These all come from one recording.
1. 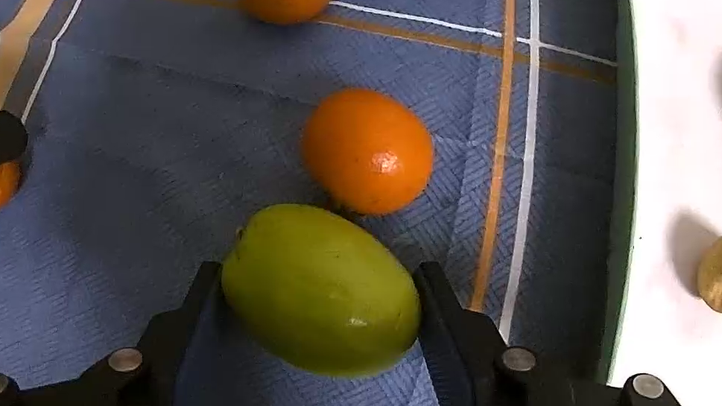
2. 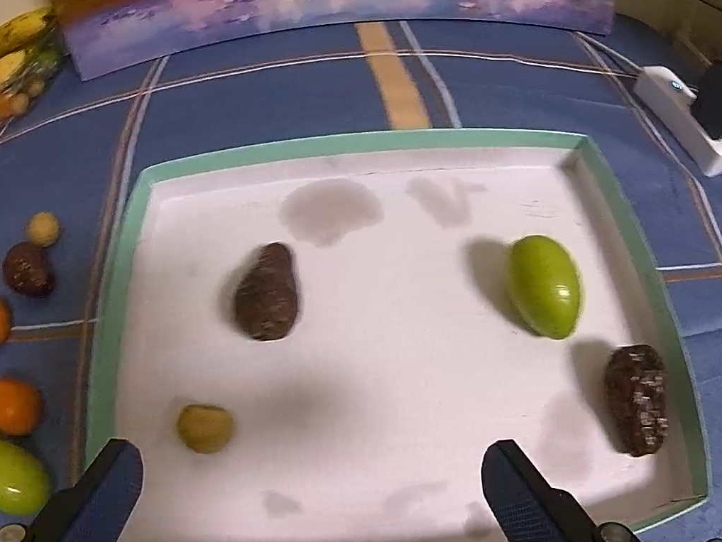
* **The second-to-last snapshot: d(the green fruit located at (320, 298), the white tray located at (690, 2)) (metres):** 0.184
